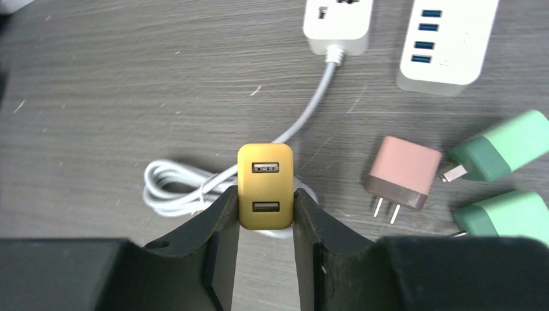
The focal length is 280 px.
Which of the teal plug at <505, 147> or the yellow plug at <265, 159> would a right-to-left scan of the image pass over first?
A: the teal plug B: the yellow plug
A: the teal plug

A vertical line sweeps across the photo from right to left. Which does it reach last, the teal plug at <505, 147> or the yellow plug at <265, 159>?
A: the teal plug B: the yellow plug
B: the yellow plug

